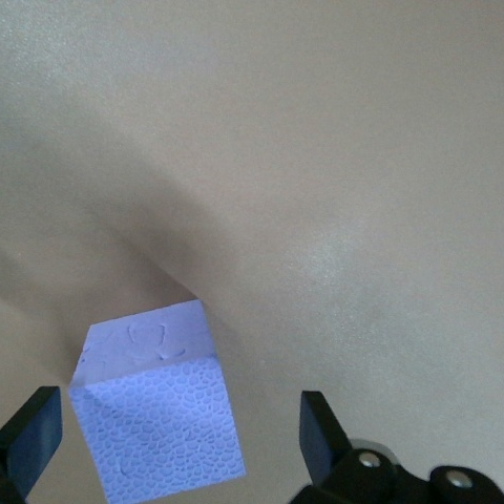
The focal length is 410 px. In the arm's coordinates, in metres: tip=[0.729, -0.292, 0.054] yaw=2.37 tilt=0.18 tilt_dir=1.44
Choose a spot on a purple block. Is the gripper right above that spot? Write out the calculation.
Purple block: pixel (148, 393)
Where the gripper would land: (181, 410)
Gap right in the image ≈ -0.013 m
Gap up in the image ≈ 0.010 m
Image right, in the arm's axes = (cos(yaw), sin(yaw)) = (cos(2.37), sin(2.37)) = (-0.717, 0.697)
Image up, in the arm's axes = (-sin(yaw), cos(yaw)) = (-0.697, -0.717)
Move = gap right × image right + gap up × image up = -0.013 × (-0.717, 0.697) + 0.010 × (-0.697, -0.717) = (0.002, -0.016) m
Goal = tip + move = (0.729, -0.292) + (0.002, -0.016) = (0.731, -0.308) m
Distance to move = √(0.002² + (-0.016)²) = 0.016 m
Lined up (within 0.02 m)? 0.016 < 0.02, so yes
